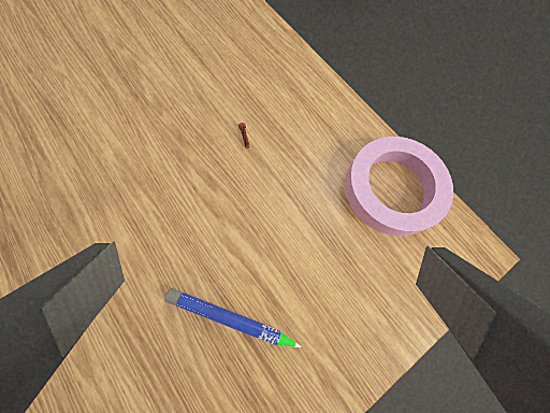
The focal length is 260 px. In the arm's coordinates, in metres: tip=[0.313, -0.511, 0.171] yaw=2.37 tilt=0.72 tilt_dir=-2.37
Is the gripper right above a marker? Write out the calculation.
Marker: at (228, 318)
Spot straight below the gripper: (266, 284)
Error right in the picture ≈ -0.036 m
Error up in the picture ≈ -0.033 m
Picture right, in the arm's axes = (cos(yaw), sin(yaw)) = (cos(2.37), sin(2.37)) = (-0.717, 0.697)
Picture up, in the arm's axes = (-sin(yaw), cos(yaw)) = (-0.697, -0.717)
Move = error right · picture right + error up · picture up = -0.036 · (-0.717, 0.697) + (-0.033) · (-0.697, -0.717) = (0.049, -0.001) m
Goal = tip + move = (0.313, -0.511) + (0.049, -0.001) = (0.362, -0.512) m
Length of the move = √(0.049² + (-0.001)²) = 0.049 m
Lined up (within 0.02 m)? 0.049 ≥ 0.02, so no
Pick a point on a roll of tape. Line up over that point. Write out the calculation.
Roll of tape: at (420, 166)
Spot straight below the gripper: (266, 284)
Error right in the picture ≈ 0.180 m
Error up in the picture ≈ 0.136 m
Picture right, in the arm's axes = (cos(yaw), sin(yaw)) = (cos(2.37), sin(2.37)) = (-0.717, 0.697)
Picture up, in the arm's axes = (-sin(yaw), cos(yaw)) = (-0.697, -0.717)
Move = error right · picture right + error up · picture up = 0.180 · (-0.717, 0.697) + 0.136 · (-0.697, -0.717) = (-0.224, 0.028) m
Goal = tip + move = (0.313, -0.511) + (-0.224, 0.028) = (0.089, -0.483) m
Length of the move = √((-0.224)² + 0.028²) = 0.226 m
Lined up to begin with (within 0.02 m)? 0.226 ≥ 0.02, so no
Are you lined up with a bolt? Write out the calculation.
Bolt: at (244, 134)
Spot straight below the gripper: (266, 284)
Error right in the picture ≈ -0.031 m
Error up in the picture ≈ 0.177 m
Picture right, in the arm's axes = (cos(yaw), sin(yaw)) = (cos(2.37), sin(2.37)) = (-0.717, 0.697)
Picture up, in the arm's axes = (-sin(yaw), cos(yaw)) = (-0.697, -0.717)
Move = error right · picture right + error up · picture up = -0.031 · (-0.717, 0.697) + 0.177 · (-0.697, -0.717) = (-0.101, -0.149) m
Goal = tip + move = (0.313, -0.511) + (-0.101, -0.149) = (0.212, -0.660) m
Length of the move = √((-0.101)² + (-0.149)²) = 0.180 m
Lined up (within 0.02 m)? 0.180 ≥ 0.02, so no
